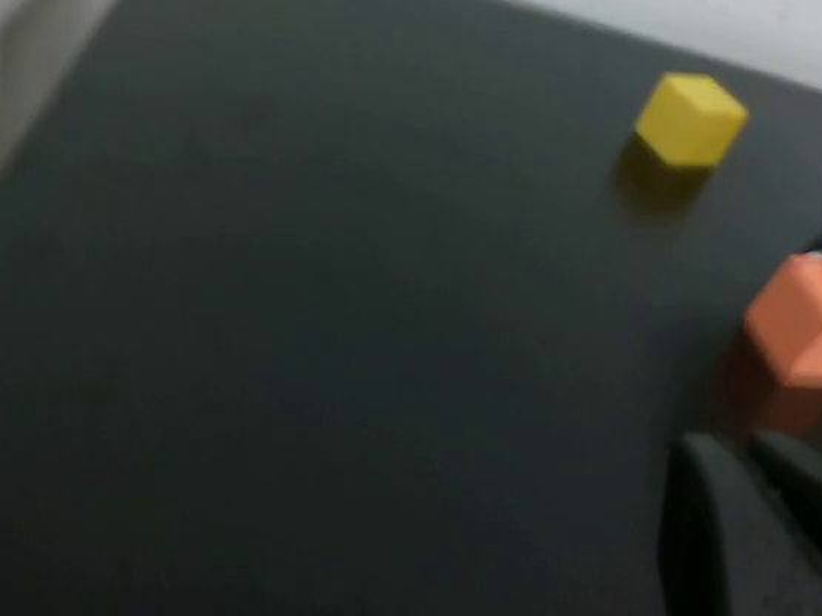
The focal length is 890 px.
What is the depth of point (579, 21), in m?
0.65
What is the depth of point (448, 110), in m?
0.48
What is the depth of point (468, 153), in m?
0.45
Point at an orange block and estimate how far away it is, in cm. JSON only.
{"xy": [807, 313], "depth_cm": 37.0}
